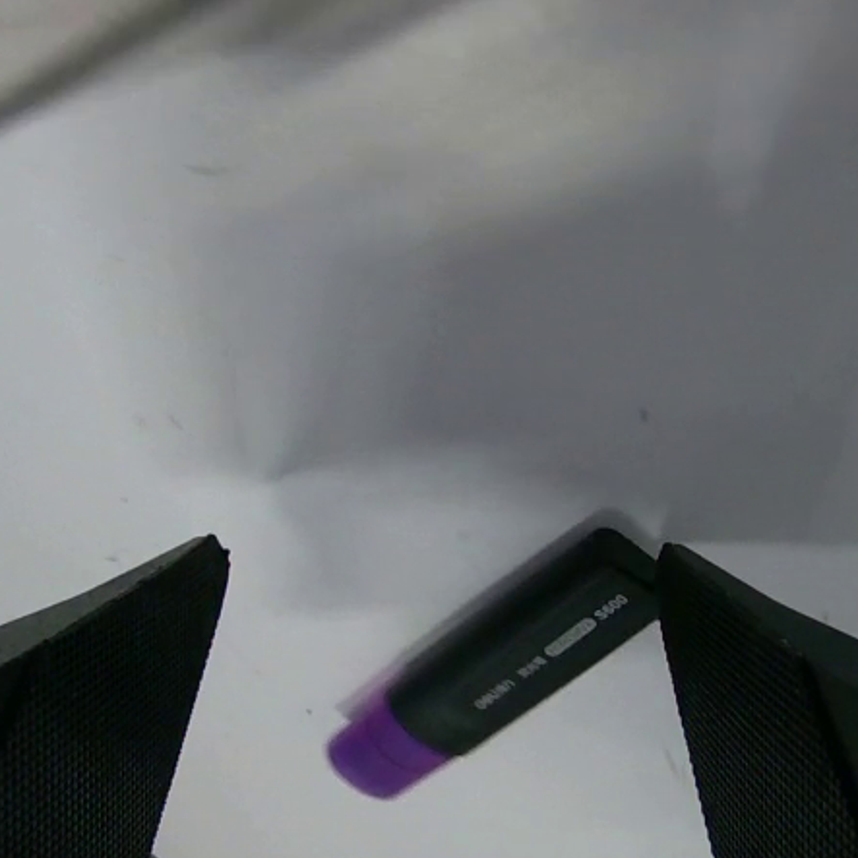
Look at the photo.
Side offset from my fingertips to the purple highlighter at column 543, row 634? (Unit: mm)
right: 23 mm

